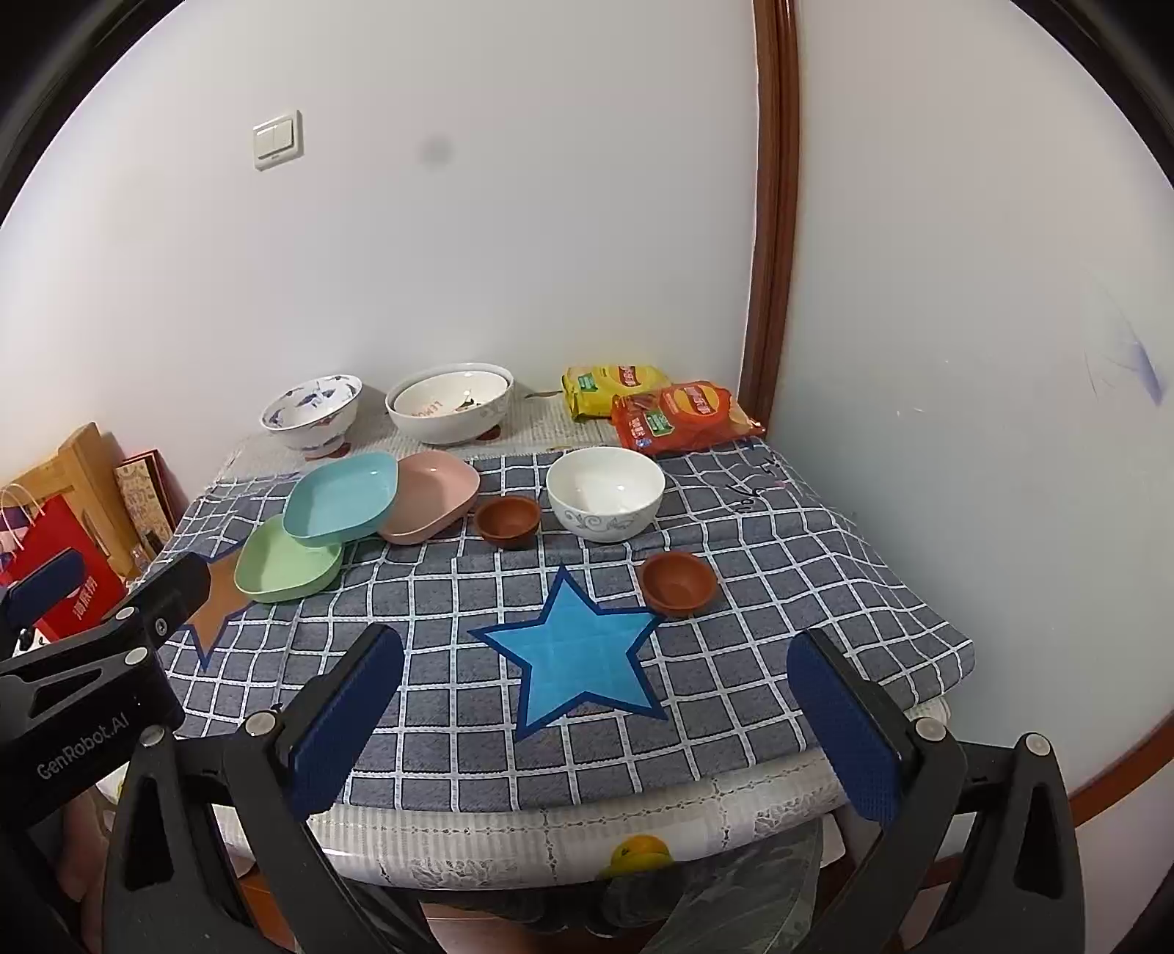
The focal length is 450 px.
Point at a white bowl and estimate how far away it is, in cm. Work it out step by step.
Pixel: (605, 494)
Edges: (548, 494), (662, 494)
Size in the image = 662 - 548 = 114 px
Actual size ≈ 11.9 cm
Distance from the camera = focal length × actual size / size in the image = 450 × 11.9 / 114 = 47.0 cm
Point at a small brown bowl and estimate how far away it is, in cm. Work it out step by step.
Pixel: (679, 584)
Edges: (644, 594), (712, 571)
Size in the image = √((712 - 644)² + (594 - 571)²) = 72 px
Actual size ≈ 6.7 cm
Distance from the camera = focal length × actual size / size in the image = 450 × 6.7 / 72 = 41.9 cm
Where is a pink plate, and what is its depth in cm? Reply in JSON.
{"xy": [438, 485], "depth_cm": 54.4}
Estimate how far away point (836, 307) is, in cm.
57.0
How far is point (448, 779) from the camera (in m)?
0.273
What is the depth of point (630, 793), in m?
0.270
